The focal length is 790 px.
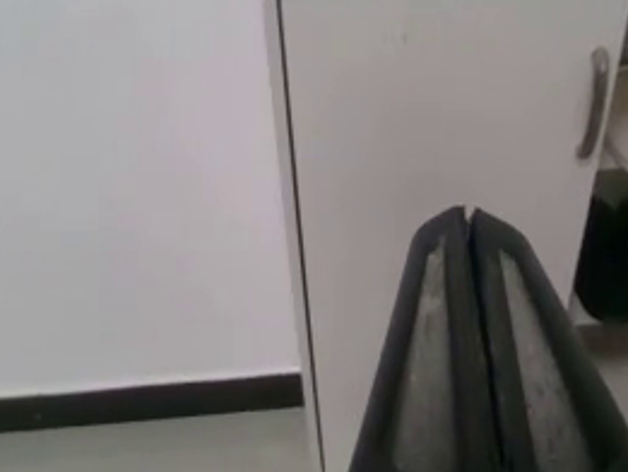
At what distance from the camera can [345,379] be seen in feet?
2.539

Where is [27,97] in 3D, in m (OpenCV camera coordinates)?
(-0.306, -0.148, 0.898)

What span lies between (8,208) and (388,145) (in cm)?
57.0

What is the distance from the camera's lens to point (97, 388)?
1198mm

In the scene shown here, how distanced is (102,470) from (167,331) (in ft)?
0.783

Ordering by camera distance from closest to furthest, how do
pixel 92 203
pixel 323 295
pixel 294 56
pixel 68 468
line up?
pixel 294 56, pixel 323 295, pixel 92 203, pixel 68 468

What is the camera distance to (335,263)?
67.4 centimetres

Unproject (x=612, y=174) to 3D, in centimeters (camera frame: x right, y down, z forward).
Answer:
(38.4, -7.9, 98.2)

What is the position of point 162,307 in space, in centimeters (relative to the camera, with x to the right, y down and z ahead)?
(-20.4, 9.8, 110.5)

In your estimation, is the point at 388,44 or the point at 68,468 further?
the point at 68,468

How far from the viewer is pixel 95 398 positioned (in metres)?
1.203

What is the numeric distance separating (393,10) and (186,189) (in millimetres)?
499

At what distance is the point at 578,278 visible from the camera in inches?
35.13

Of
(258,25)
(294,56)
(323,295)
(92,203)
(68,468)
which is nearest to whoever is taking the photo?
(294,56)

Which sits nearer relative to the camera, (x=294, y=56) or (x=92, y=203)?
(x=294, y=56)

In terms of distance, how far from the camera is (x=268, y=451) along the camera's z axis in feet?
3.881

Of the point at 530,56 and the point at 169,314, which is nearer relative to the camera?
the point at 530,56

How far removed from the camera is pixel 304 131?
0.587 metres

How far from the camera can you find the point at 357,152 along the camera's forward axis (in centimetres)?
60.4

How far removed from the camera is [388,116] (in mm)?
586

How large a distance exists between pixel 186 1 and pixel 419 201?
0.358 meters

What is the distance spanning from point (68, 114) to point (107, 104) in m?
0.044

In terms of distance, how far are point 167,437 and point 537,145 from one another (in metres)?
0.810
